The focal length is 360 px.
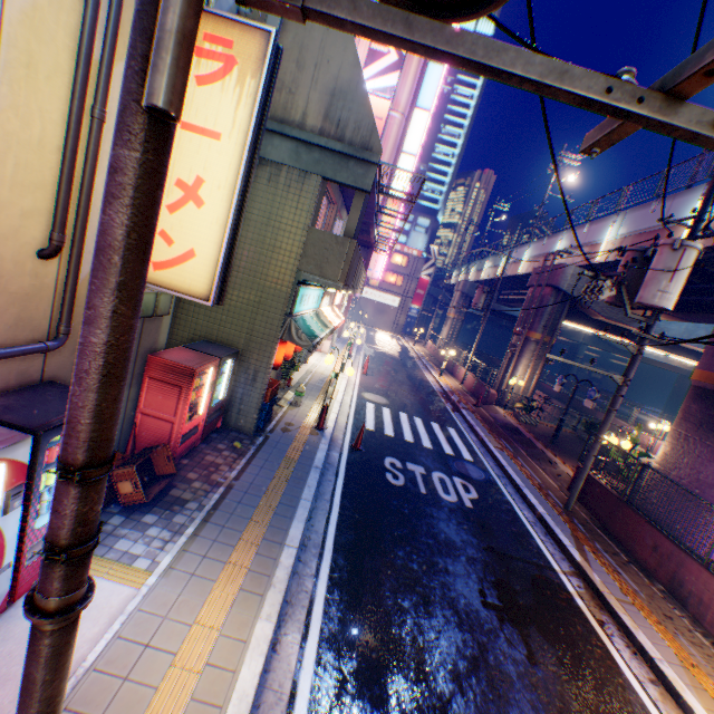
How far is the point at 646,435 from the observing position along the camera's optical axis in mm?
22547

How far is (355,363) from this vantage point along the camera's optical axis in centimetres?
2352

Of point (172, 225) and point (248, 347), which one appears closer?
point (172, 225)

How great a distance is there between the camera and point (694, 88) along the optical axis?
49.6 inches

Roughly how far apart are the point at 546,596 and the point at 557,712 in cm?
241

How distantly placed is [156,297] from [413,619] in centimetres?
647

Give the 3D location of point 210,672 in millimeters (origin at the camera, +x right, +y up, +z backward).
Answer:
(-1576, -3385, -3834)

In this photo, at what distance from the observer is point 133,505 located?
227 inches

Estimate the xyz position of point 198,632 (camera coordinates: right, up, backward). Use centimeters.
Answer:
(-186, -323, -419)

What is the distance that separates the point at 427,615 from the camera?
18.6 ft

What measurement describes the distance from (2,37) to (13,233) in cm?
165

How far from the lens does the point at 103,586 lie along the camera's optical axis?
4.37 meters

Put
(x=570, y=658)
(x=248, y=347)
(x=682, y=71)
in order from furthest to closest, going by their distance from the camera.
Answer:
1. (x=248, y=347)
2. (x=570, y=658)
3. (x=682, y=71)

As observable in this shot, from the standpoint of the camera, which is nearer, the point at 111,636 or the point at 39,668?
the point at 39,668

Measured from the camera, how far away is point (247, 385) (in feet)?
29.8

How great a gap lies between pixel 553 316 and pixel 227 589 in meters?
22.0

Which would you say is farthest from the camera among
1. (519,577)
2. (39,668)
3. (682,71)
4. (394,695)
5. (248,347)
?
(248,347)

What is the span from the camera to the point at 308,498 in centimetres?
736

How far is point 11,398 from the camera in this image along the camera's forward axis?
392cm

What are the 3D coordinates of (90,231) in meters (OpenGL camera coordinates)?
(-3.38, 1.59, -4.54)

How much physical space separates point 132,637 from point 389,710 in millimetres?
3067

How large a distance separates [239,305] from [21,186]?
5.22 meters

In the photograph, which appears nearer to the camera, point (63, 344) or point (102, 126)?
point (102, 126)
